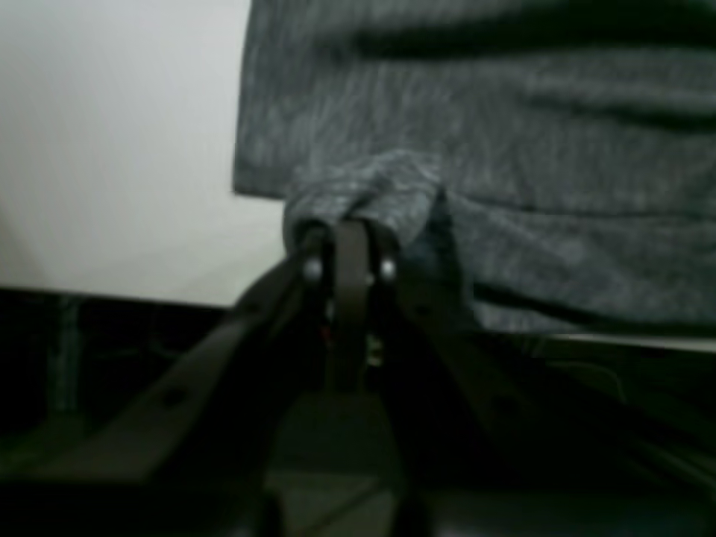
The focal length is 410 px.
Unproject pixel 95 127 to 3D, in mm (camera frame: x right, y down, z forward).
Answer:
(-110, -59, 164)

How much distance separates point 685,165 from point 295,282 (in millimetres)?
194

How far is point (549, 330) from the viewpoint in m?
0.191

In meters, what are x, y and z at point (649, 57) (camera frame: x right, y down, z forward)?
(0.130, -0.094, 0.186)

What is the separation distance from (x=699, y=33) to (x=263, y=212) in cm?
20.9

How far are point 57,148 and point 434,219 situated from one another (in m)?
0.162

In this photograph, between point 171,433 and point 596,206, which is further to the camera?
point 596,206

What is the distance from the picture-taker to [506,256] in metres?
0.185

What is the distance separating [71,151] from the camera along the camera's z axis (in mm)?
164

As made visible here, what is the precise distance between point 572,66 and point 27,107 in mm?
234

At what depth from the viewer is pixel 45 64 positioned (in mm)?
161

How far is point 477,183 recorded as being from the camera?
7.17 inches

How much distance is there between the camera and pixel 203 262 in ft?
0.566

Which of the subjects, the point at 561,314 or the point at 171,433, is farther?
the point at 561,314

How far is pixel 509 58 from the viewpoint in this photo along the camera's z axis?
0.594 ft

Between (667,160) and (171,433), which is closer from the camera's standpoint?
(171,433)

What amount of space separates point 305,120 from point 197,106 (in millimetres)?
46

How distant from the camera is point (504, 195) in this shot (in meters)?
0.183

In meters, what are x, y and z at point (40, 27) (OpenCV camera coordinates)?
(-0.131, -0.099, 0.160)

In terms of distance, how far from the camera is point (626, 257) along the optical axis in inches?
7.51

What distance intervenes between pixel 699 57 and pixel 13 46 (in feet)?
0.972
